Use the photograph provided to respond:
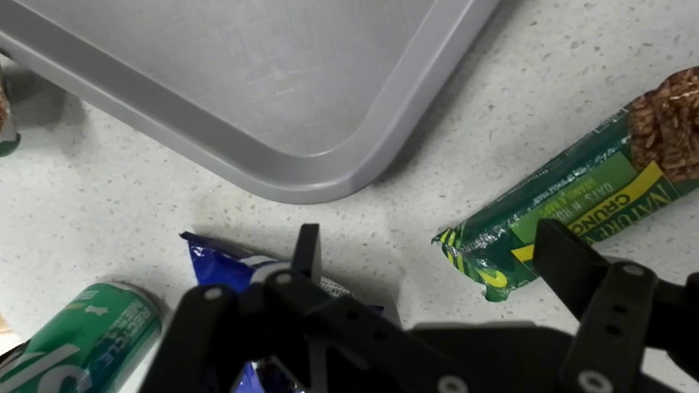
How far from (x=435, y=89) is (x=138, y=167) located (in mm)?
167

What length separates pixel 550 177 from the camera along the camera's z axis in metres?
0.174

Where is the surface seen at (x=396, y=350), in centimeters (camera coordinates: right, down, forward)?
(0.8, 3.1, 7.8)

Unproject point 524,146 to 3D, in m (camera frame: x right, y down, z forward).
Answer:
(0.080, -0.021, 0.186)

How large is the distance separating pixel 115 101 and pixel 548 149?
203mm

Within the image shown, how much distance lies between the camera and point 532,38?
16.7 centimetres

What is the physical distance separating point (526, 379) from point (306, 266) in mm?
68

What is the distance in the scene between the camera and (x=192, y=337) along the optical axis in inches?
3.52

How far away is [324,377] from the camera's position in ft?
0.316

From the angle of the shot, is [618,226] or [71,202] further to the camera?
[71,202]

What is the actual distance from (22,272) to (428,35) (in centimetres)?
30.3

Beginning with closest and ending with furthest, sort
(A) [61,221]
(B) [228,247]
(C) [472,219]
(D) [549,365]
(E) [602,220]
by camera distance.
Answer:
(D) [549,365], (E) [602,220], (C) [472,219], (B) [228,247], (A) [61,221]

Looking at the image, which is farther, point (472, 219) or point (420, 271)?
point (420, 271)

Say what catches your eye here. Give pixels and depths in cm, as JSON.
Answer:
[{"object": "green granola bar", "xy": [573, 191], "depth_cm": 16.7}, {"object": "green soda can", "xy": [93, 333], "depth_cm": 22.1}, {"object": "grey tray", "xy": [306, 180], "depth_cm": 19.4}, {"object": "blue snack bag", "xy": [218, 267], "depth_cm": 21.1}]

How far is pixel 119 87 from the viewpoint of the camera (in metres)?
0.189

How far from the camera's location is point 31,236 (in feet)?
0.842

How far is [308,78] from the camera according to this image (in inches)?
7.31

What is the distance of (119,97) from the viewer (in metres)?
0.187
